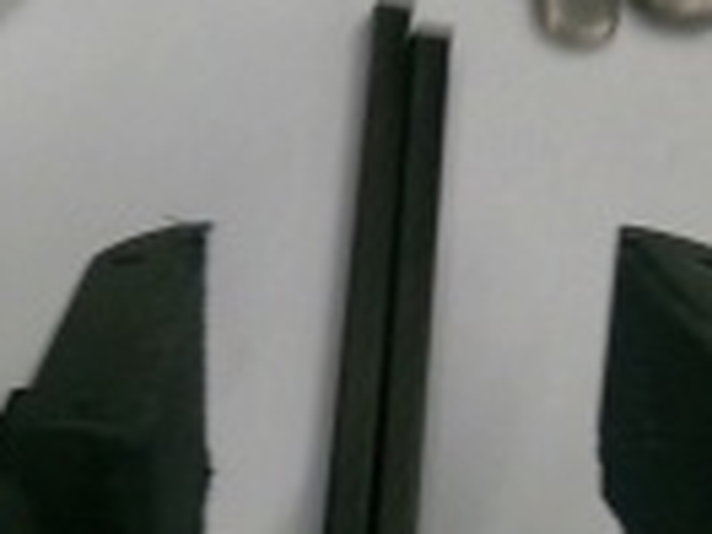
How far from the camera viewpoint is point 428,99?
0.577ft

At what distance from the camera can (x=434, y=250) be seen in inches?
6.39

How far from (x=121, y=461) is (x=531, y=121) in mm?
119

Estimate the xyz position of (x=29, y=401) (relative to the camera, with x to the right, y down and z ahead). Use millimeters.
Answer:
(-21, 9, 74)

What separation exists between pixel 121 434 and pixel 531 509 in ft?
0.28

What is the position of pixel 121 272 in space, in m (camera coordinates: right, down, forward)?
(-0.019, 0.000, 0.093)

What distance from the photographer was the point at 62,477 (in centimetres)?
7.1

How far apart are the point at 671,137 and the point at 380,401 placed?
2.56 inches

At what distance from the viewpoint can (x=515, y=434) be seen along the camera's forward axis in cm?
15.1

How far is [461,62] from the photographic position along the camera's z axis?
0.600 feet

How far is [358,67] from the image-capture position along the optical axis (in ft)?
0.59

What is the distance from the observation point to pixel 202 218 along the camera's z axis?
0.533 ft

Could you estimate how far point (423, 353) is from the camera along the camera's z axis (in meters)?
0.15

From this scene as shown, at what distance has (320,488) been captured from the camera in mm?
144

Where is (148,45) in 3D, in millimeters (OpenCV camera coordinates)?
(-32, -34, 178)

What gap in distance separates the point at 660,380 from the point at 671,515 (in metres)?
0.01

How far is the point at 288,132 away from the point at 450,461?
5.5 centimetres
